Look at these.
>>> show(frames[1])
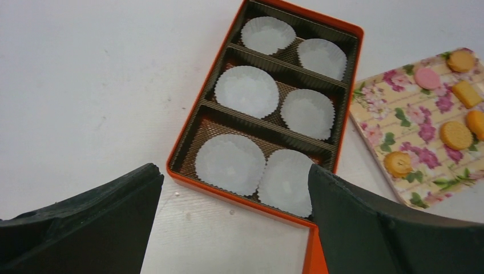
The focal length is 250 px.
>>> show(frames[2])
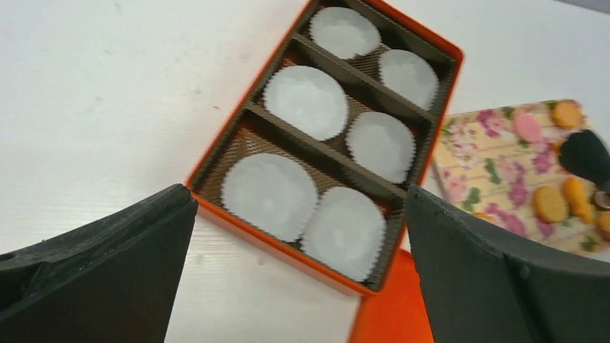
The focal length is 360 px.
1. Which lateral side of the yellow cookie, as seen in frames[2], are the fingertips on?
Left
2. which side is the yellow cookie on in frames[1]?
Right
